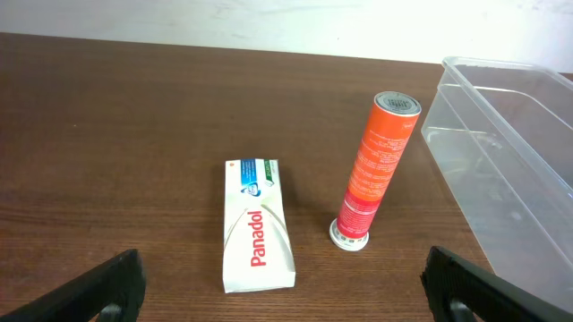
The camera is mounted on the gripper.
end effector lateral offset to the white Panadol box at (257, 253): 2.1 centimeters to the left
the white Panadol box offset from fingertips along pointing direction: 8.9 centimeters
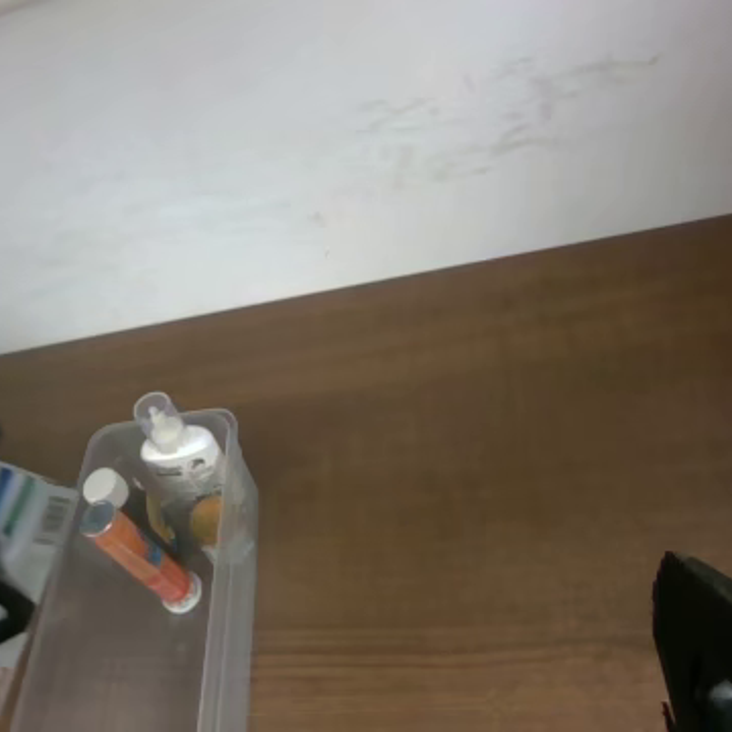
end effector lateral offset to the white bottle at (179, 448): 8.6 centimeters to the left
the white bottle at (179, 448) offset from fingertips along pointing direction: 37.8 centimeters
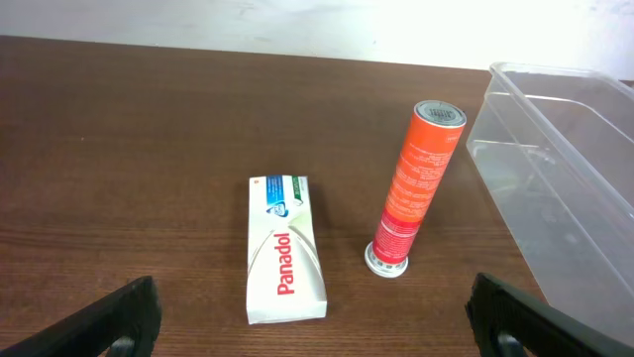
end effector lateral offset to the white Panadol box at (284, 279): 2.1 centimeters to the left
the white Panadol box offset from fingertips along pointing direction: 9.0 centimeters
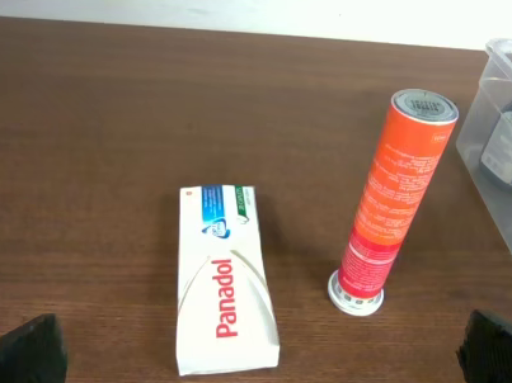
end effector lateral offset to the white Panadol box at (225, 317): 2.1 centimeters to the left
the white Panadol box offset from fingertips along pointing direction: 9.0 centimeters
